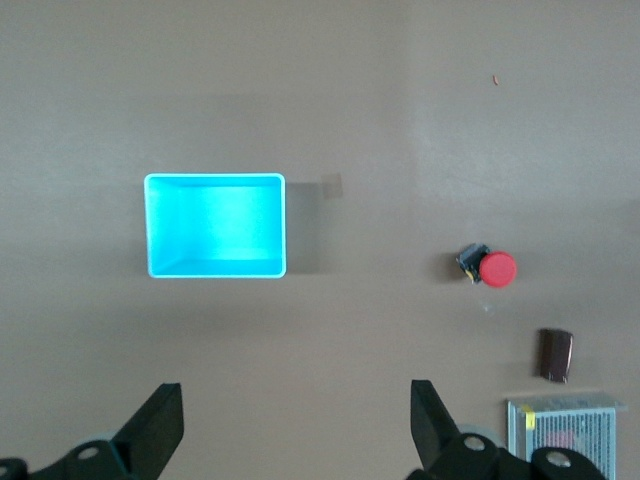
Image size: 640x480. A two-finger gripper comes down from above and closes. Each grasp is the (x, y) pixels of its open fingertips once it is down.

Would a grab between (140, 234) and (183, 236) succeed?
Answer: Yes

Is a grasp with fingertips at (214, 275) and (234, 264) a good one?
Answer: No

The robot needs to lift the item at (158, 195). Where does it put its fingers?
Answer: [[224, 258], [224, 281]]

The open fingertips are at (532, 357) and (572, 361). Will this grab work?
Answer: Yes

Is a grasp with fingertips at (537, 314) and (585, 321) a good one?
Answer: No

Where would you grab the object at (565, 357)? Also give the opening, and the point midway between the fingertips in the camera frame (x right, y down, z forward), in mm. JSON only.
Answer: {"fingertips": [[528, 347], [579, 356]], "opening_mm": 68, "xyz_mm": [292, 136, 487]}

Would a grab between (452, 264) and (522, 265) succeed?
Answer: Yes

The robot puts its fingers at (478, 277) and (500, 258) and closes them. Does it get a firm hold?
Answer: No

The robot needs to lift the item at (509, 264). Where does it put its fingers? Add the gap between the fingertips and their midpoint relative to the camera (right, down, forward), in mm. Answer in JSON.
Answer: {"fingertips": [[478, 290], [497, 240]], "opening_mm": 60, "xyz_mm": [186, 24, 435]}

